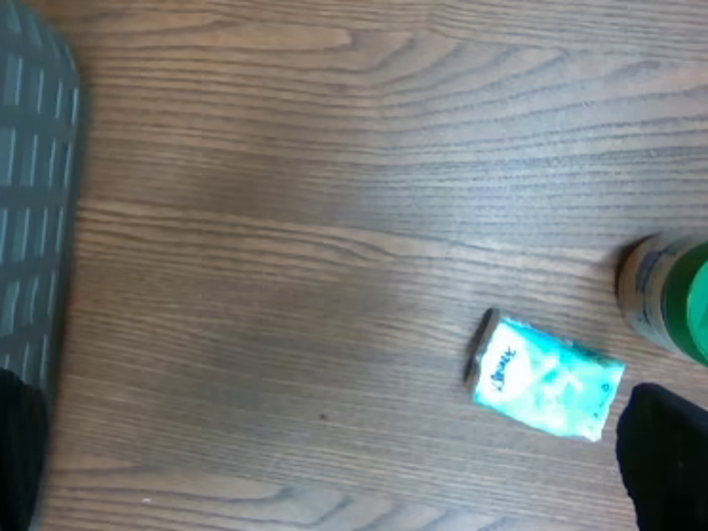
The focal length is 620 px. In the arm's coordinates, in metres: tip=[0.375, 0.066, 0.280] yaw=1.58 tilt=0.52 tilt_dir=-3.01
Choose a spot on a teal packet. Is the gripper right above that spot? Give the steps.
Teal packet: pixel (541, 379)
Going straight down, the gripper lands at: (356, 272)
Gap right in the image ≈ 0.103 m
Gap up in the image ≈ -0.055 m
Image right, in the arm's axes = (cos(yaw), sin(yaw)) = (cos(1.58), sin(1.58)) = (-0.009, 1.000)
Image up, in the arm's axes = (-sin(yaw), cos(yaw)) = (-1.000, -0.009)
Move = gap right × image right + gap up × image up = 0.103 × (-0.009, 1.000) + (-0.055) × (-1.000, -0.009) = (0.054, 0.103) m
Target = tip + move = (0.375, 0.066) + (0.054, 0.103) = (0.429, 0.169) m
Distance to move = √(0.054² + 0.103²) = 0.116 m
Lined up (within 0.02 m)? 0.116 ≥ 0.02, so no
